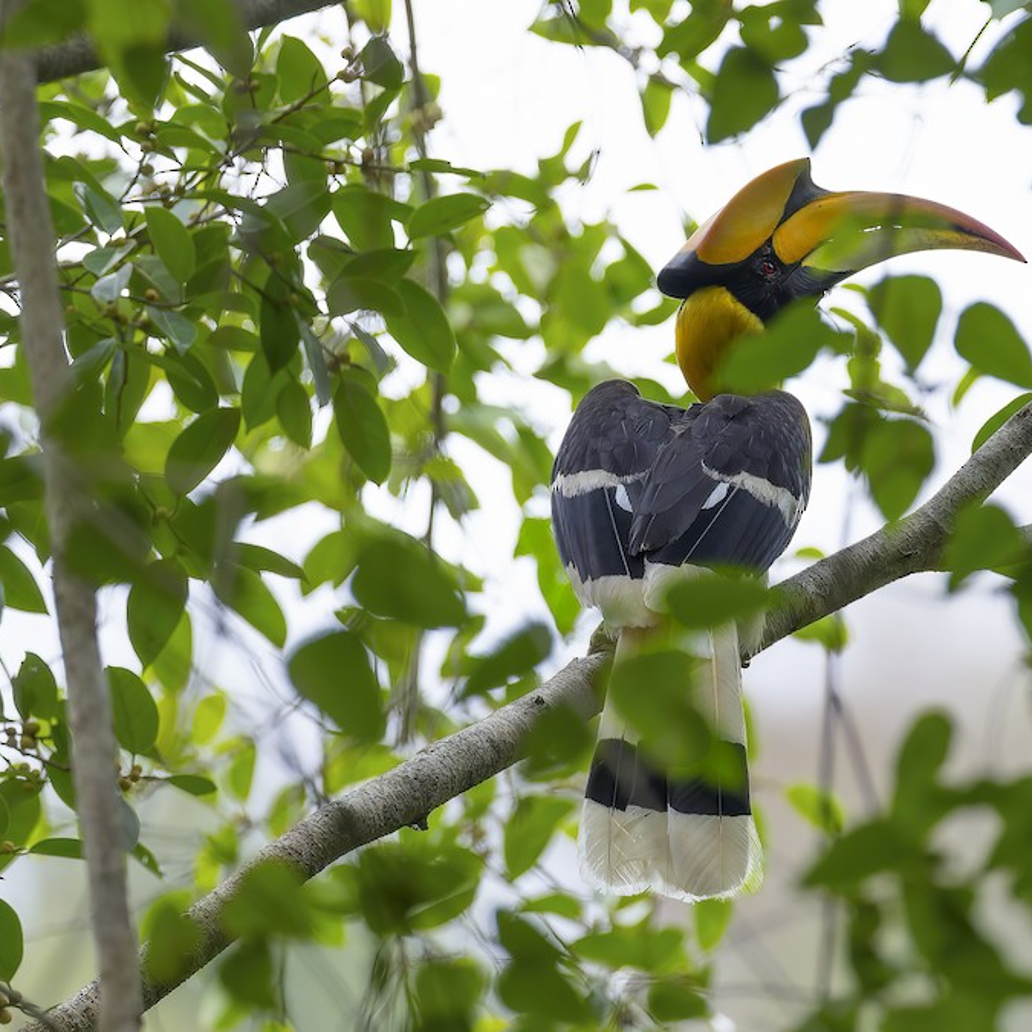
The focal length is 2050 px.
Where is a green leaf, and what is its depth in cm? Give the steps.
Location: (407, 583)
Endpoints: (356, 555), (464, 615)
Size in pixels = √((464 − 356)² + (615 − 555)²) = 124 px
True size ≈ 11.0 cm
Distance = focal length × true size / size in pixels = 2050 × 11.0 / 124 = 181.9 cm
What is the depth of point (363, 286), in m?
2.616
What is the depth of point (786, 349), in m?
1.885
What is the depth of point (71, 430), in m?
1.866
